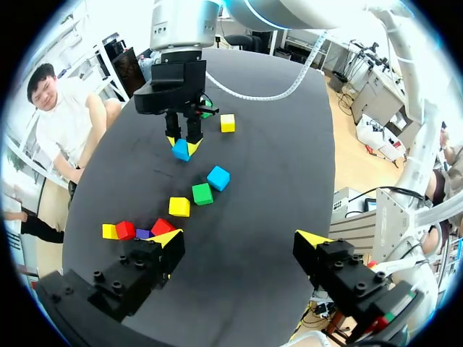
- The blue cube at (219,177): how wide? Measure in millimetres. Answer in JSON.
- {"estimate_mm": 36}
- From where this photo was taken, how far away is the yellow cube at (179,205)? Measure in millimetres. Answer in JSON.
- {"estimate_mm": 245}
